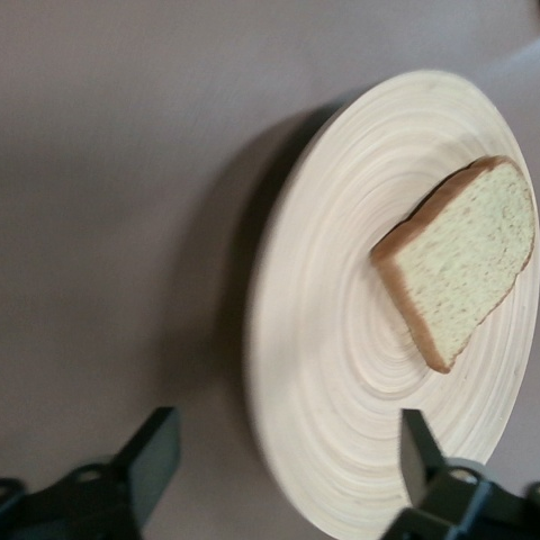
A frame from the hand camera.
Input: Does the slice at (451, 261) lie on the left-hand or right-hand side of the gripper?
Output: Right
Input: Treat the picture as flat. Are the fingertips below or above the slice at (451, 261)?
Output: Below
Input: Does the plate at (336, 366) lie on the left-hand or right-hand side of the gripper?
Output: Right
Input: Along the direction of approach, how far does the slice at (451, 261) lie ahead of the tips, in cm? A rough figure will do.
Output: 15cm
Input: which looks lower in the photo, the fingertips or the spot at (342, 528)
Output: The spot at (342, 528)
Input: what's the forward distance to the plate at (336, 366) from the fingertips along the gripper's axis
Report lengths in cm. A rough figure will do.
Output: 11cm
